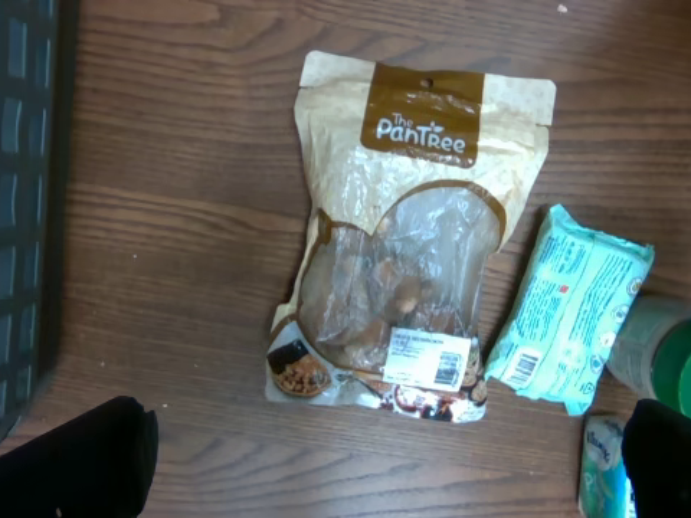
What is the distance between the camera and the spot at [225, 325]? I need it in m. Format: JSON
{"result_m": 0.322}
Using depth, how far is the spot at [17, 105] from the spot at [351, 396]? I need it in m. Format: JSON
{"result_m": 0.242}
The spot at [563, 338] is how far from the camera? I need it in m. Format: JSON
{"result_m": 0.290}
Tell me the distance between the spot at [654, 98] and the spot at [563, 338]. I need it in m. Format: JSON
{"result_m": 0.171}
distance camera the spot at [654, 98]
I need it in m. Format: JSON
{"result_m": 0.296}
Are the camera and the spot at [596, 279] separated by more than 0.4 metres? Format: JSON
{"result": false}
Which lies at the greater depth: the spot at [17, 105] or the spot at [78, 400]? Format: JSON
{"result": "spot at [78, 400]"}
